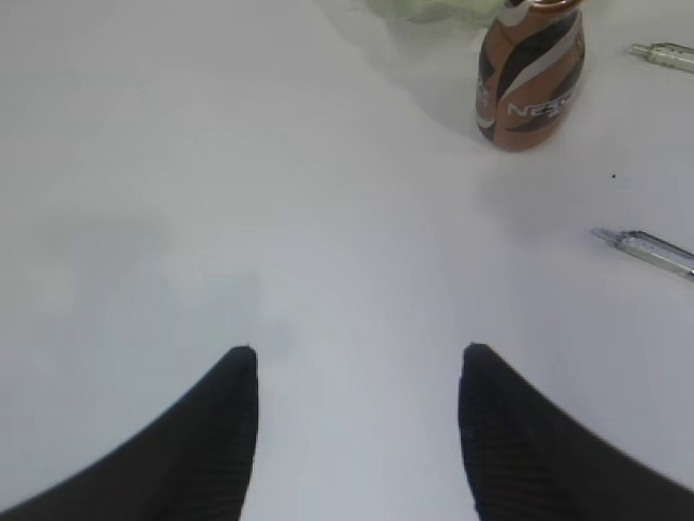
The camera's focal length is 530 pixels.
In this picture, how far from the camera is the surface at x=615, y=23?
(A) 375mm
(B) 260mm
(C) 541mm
(A)
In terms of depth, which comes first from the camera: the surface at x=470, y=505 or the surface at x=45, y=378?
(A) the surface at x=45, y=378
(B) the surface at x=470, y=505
(B)
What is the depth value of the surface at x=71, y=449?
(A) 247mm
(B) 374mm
(B)
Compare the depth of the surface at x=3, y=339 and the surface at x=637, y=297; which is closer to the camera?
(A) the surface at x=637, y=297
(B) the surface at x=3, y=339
(A)
